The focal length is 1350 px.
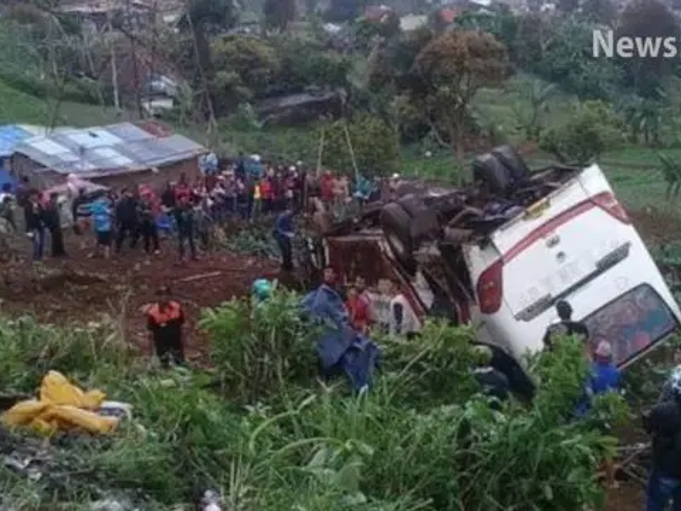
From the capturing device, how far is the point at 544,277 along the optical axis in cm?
1224

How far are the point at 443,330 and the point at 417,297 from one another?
358 cm

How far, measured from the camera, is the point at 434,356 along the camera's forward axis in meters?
9.18

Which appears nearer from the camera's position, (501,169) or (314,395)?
(314,395)

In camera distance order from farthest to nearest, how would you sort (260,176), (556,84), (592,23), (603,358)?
(592,23)
(556,84)
(260,176)
(603,358)

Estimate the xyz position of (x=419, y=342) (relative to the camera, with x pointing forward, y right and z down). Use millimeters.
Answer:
(9383, 546, 605)

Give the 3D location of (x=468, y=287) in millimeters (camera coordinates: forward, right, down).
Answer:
(12314, 1168, 290)

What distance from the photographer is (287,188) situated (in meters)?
23.8

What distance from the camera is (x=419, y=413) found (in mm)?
8415

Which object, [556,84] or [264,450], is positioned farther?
[556,84]

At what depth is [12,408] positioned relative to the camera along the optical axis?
8701 millimetres

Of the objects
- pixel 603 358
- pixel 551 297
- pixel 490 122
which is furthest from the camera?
pixel 490 122

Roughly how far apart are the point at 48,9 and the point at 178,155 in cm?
584

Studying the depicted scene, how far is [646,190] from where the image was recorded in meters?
37.8

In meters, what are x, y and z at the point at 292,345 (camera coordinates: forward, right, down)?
(8.99, -0.32, 0.60)

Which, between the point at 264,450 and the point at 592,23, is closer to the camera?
the point at 264,450

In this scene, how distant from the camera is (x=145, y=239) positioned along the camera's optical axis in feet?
64.8

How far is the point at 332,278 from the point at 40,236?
6.66 meters

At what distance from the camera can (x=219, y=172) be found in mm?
26060

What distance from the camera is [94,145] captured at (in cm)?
2631

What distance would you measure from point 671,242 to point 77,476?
21765 millimetres

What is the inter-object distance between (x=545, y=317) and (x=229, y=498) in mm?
5742

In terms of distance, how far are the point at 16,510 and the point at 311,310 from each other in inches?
120
